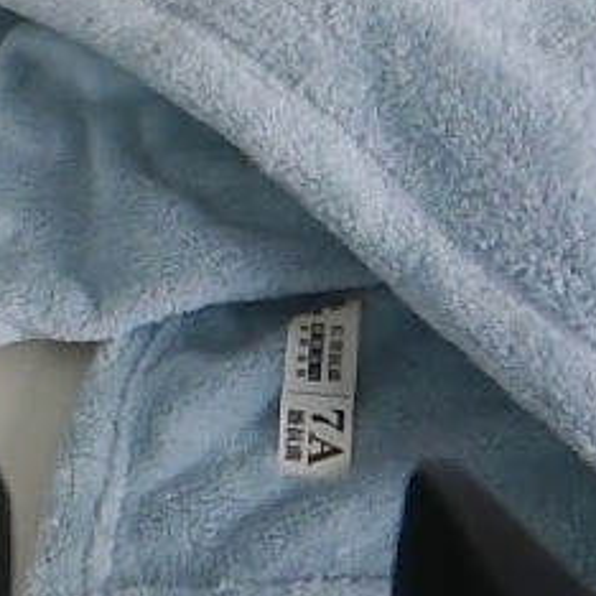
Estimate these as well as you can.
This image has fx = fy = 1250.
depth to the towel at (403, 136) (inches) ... 13.4
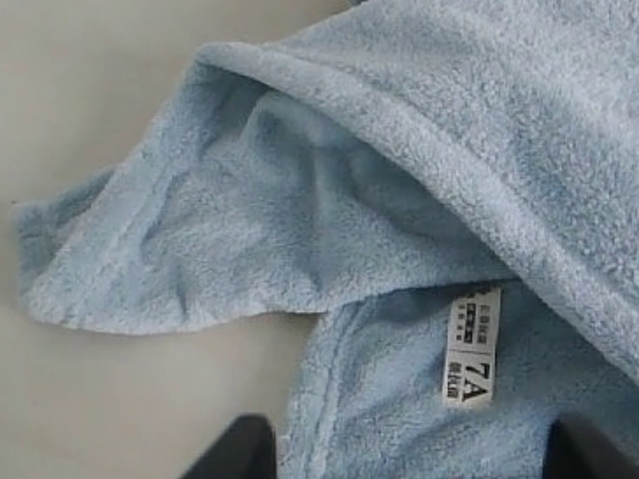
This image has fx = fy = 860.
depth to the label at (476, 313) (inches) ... 14.3
